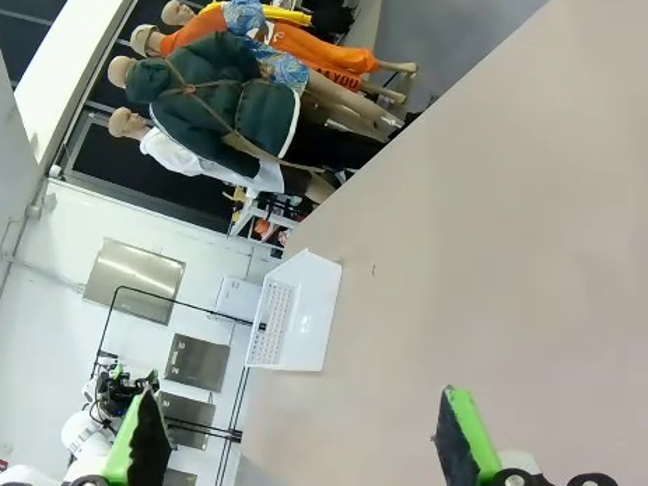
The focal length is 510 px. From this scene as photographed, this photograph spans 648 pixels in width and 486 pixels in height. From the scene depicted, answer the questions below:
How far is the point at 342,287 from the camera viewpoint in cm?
88.0

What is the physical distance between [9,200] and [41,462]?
6.810 ft

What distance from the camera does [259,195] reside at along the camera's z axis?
10.704ft

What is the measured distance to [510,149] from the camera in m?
0.527

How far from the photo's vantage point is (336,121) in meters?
2.607

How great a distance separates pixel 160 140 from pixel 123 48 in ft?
8.791

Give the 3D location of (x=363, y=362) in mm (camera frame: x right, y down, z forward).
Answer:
(57, 170, 712)

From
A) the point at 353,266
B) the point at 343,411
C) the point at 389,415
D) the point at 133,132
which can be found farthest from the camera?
the point at 133,132

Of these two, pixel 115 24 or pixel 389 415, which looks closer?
pixel 389 415

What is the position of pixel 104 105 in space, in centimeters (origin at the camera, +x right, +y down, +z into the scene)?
(-199.7, -126.5, 424.0)

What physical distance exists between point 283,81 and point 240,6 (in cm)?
43.3

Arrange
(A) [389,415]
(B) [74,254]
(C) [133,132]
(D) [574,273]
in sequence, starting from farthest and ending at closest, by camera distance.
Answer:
(B) [74,254] > (C) [133,132] > (A) [389,415] > (D) [574,273]

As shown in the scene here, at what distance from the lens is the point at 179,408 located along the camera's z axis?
3.887 m

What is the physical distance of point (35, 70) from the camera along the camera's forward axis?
3.774 meters

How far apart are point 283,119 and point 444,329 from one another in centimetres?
172.5

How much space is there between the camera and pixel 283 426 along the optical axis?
3.086ft

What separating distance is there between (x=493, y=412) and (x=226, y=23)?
229.0cm

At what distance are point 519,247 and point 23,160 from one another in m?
3.819

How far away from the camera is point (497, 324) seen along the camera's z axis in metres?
0.465

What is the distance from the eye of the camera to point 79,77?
12.852ft

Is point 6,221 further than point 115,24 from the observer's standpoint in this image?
No

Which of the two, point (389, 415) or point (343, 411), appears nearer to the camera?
point (389, 415)

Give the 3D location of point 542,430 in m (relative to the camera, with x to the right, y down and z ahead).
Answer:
(0.176, 0.149, 0.363)
